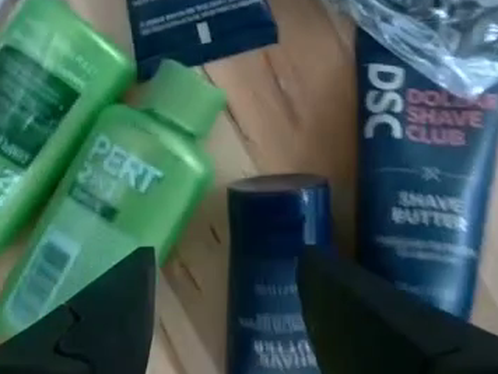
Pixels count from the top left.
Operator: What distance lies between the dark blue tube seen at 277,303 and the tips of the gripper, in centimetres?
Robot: 2.9 cm
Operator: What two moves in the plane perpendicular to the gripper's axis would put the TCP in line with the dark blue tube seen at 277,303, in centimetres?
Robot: right: 1.4 cm, down: 2.1 cm
